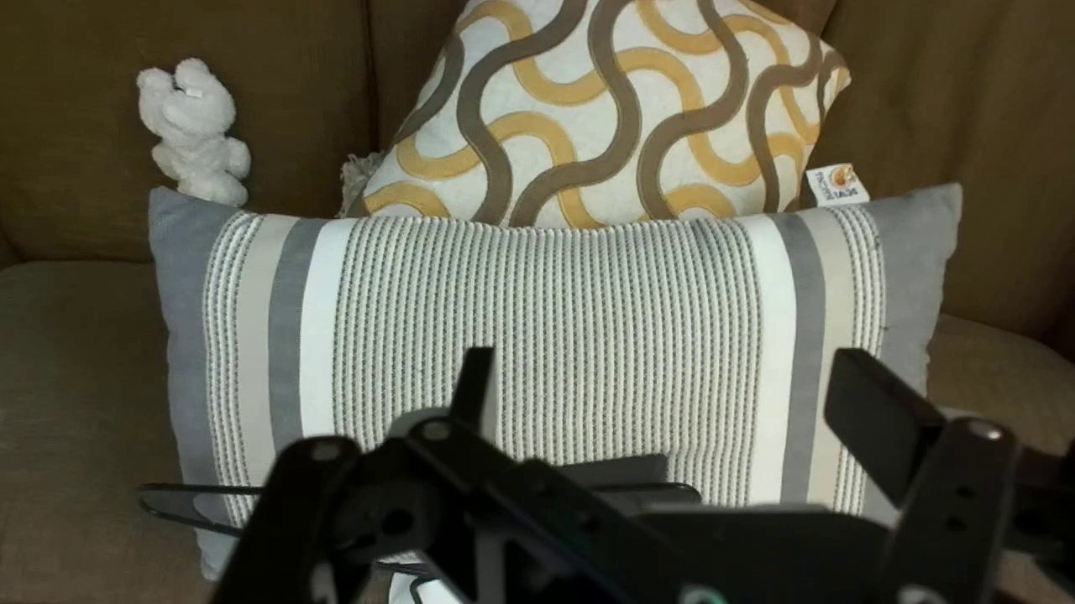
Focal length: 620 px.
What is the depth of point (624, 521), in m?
0.085
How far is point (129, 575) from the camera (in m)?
0.681
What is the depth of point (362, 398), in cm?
44.0
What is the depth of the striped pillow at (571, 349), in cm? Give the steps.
Real size ≈ 57.7 cm
Endpoints: (168, 352), (924, 348)
Apparent size = √((924 - 168)² + (352 - 348)²) = 756 px
Distance from the camera = focal length · real size / apparent size = 620 · 57.7 / 756 = 47.3 cm
